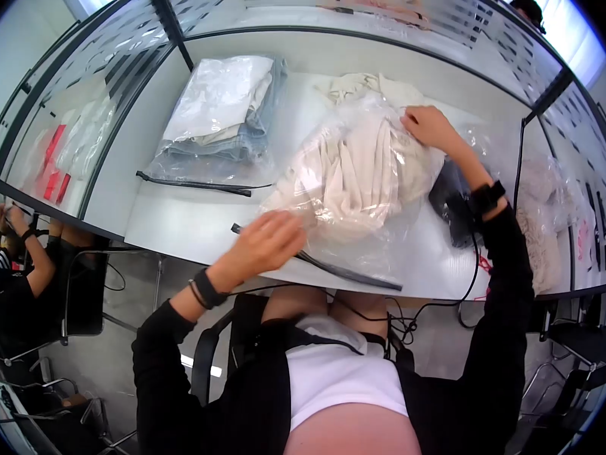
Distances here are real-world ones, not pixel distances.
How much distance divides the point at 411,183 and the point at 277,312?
1.390 feet

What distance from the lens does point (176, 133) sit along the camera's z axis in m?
0.354

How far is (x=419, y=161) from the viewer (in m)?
0.324

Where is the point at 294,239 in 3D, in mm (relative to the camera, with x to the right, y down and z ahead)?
(-10, 15, 292)

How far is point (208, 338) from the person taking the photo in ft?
1.469

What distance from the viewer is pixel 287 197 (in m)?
0.337

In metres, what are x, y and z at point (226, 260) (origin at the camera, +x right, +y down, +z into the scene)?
(-0.102, 0.044, 0.296)

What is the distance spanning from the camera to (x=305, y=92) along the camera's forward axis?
47.6 cm

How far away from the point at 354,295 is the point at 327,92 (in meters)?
0.507

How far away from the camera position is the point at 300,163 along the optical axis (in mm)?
338

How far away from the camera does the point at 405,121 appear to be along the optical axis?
332mm

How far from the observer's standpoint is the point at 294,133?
0.442 metres

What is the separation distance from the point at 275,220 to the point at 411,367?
17.78 inches

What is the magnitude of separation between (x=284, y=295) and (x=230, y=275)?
30.7 cm

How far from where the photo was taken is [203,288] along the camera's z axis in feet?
0.983

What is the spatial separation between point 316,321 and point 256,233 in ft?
0.925

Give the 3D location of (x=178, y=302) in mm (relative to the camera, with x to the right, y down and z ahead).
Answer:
(-176, 107, 287)

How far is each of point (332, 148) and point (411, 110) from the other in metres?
0.151
